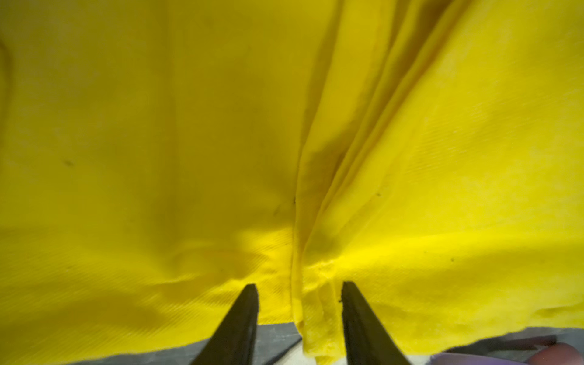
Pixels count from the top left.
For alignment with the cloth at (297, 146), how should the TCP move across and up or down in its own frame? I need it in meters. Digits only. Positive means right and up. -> 0.001, 0.057
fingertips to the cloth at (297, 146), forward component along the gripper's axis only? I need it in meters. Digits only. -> 0.031
